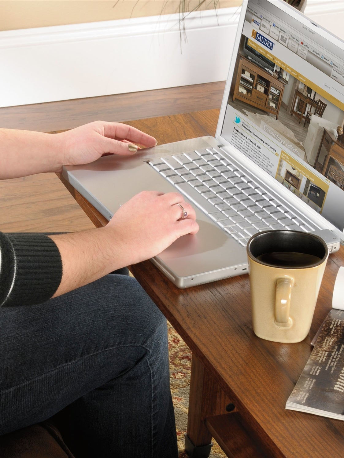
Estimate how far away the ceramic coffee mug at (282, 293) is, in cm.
162.2
